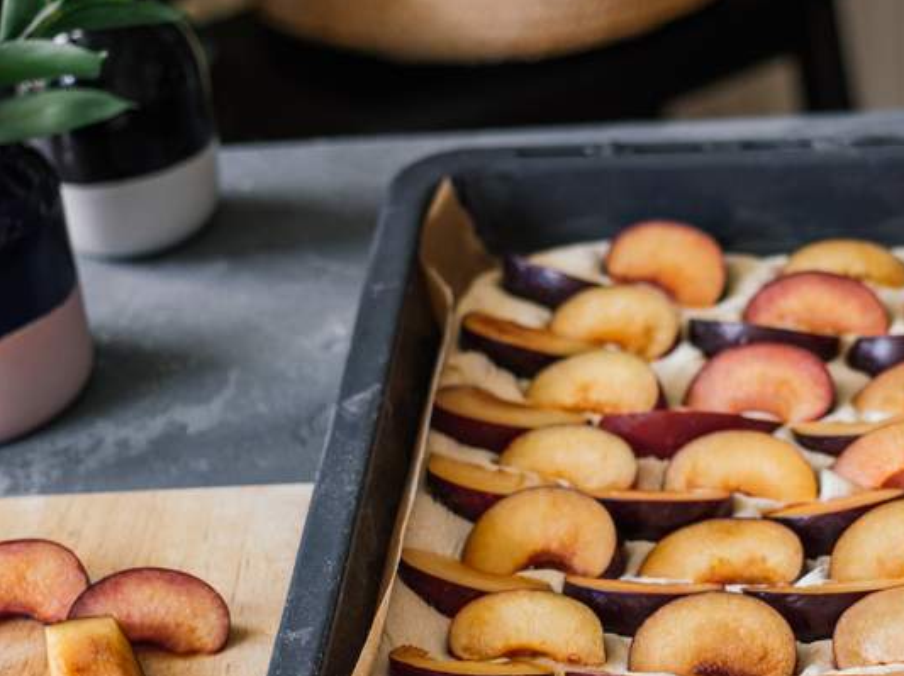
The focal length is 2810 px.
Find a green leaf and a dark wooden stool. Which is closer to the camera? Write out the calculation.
Green leaf: at (41, 116), depth ≈ 94.0 cm
Dark wooden stool: at (552, 85), depth ≈ 139.4 cm
Comparison: 94.0 < 139.4
Closer: green leaf
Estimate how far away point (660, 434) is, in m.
0.960
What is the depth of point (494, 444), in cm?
95.5
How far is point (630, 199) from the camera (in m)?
1.055
